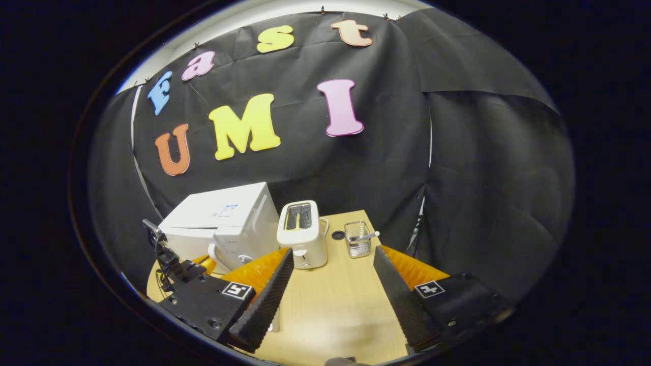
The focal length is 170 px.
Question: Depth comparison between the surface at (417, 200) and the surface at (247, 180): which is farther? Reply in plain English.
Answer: I think the surface at (417, 200).

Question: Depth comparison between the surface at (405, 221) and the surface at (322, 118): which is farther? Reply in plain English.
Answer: I think the surface at (405, 221).

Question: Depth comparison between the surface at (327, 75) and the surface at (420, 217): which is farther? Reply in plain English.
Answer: I think the surface at (420, 217).

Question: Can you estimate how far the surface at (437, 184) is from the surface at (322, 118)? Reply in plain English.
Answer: approx 71.9 cm

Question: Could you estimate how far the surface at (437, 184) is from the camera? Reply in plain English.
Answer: 75.0 cm, roughly.

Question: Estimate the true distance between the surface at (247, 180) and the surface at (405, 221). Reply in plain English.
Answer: Close to 98.9 cm.

